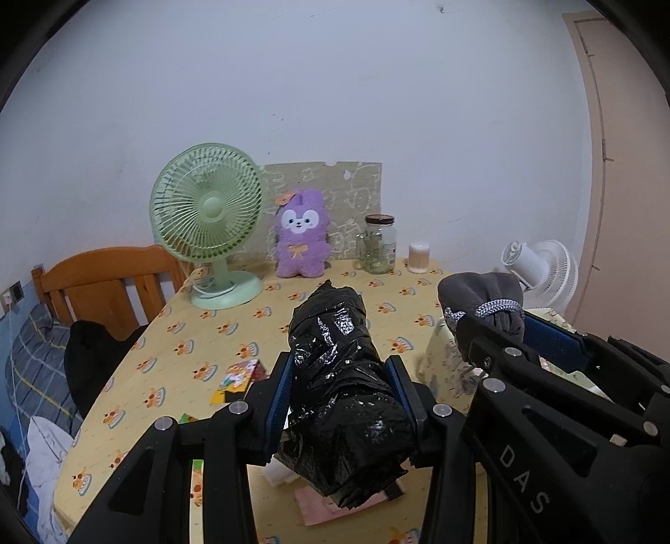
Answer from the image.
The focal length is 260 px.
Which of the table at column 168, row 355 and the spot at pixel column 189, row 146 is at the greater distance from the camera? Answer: the spot at pixel column 189, row 146
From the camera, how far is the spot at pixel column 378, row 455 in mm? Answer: 61 millimeters
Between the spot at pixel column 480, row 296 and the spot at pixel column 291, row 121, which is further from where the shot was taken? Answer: the spot at pixel column 291, row 121
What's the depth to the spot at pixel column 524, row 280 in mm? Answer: 662 millimeters
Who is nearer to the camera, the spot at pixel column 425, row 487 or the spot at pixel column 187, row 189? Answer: the spot at pixel column 425, row 487
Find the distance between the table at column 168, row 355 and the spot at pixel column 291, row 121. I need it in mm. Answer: 610 millimeters
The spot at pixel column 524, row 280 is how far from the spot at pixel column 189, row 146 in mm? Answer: 1067 millimeters
